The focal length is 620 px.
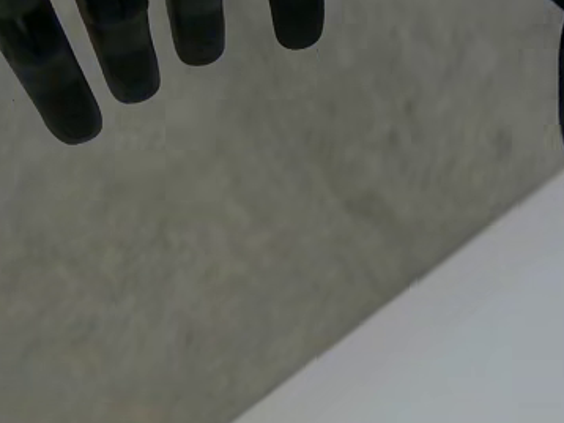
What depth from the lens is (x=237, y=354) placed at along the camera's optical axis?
0.652 meters

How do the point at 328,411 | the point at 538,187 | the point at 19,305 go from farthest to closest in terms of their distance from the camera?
the point at 538,187
the point at 19,305
the point at 328,411

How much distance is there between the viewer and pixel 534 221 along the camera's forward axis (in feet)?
2.056

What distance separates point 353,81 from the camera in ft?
2.255

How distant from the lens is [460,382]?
0.421 metres

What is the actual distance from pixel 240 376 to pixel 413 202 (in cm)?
27.3

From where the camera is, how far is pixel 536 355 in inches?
15.46

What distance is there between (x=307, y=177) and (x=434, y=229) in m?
0.159

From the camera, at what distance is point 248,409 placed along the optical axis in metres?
0.650

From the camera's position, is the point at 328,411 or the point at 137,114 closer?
the point at 328,411

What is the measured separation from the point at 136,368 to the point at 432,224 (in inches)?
14.19

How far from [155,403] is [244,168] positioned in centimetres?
26.2

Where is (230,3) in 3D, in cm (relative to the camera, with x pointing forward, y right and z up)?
(66.1, -5.1, 21.0)

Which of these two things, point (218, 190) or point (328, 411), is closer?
point (328, 411)

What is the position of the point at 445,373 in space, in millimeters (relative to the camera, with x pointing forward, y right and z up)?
(448, 122, -121)

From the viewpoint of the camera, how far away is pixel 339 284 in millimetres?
678

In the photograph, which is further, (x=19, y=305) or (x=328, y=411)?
(x=19, y=305)

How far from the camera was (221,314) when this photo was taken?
650mm

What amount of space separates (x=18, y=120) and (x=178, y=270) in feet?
0.682

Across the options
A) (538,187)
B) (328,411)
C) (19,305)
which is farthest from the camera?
(538,187)

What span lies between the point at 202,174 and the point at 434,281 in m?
0.269

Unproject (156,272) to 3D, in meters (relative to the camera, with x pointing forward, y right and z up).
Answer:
(0.637, -0.127, -0.063)

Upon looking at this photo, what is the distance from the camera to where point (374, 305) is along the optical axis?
0.685m
